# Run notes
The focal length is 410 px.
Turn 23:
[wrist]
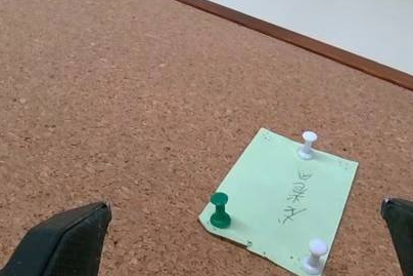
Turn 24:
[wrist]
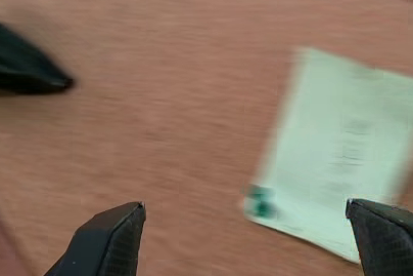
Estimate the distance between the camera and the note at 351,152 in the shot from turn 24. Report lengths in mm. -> Roughly 165 mm from the viewpoint.
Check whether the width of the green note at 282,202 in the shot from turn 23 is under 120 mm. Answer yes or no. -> yes
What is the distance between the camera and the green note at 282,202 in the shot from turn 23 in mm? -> Looks like 169 mm.
